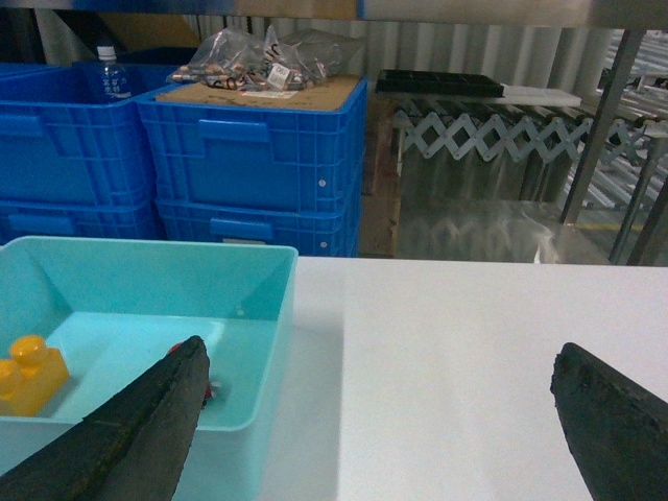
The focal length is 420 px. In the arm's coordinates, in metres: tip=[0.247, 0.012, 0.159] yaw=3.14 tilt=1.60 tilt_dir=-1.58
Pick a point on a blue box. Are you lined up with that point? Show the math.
Blue box: pixel (265, 314)
Going straight down, the gripper lands: below the image
Offset right in the image ≈ -0.093 m
Offset up in the image ≈ 0.324 m
Image right, in the arm's axes = (cos(yaw), sin(yaw)) = (cos(3.14), sin(3.14)) = (-1.000, 0.002)
Image up, in the arm's axes = (-sin(yaw), cos(yaw)) = (-0.002, -1.000)
Move = offset right × image right + offset up × image up = -0.093 × (-1.000, 0.002) + 0.324 × (-0.002, -1.000) = (0.092, -0.324) m
Target = tip + move = (0.247, 0.012) + (0.092, -0.324) = (0.339, -0.312) m
Length of the move = √(0.092² + (-0.324)²) = 0.337 m
Lined up (within 0.02 m)? 0.337 ≥ 0.02, so no
